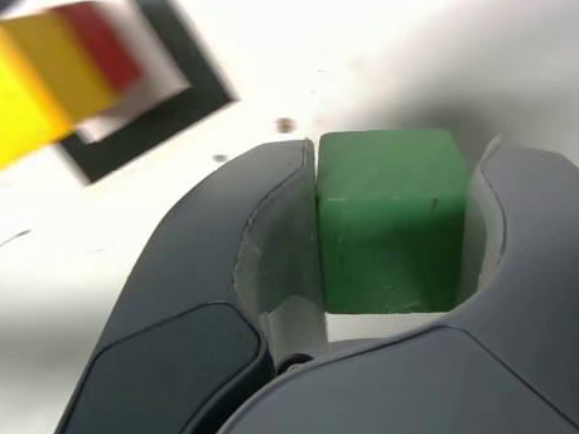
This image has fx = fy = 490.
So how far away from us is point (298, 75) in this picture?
Around 9.1 inches.
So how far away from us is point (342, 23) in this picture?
Around 8.6 inches.
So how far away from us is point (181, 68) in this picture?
Around 9.3 inches.
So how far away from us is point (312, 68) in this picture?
Around 9.1 inches.
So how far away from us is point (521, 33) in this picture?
Around 8.4 inches.
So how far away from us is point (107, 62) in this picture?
Around 8.4 inches.
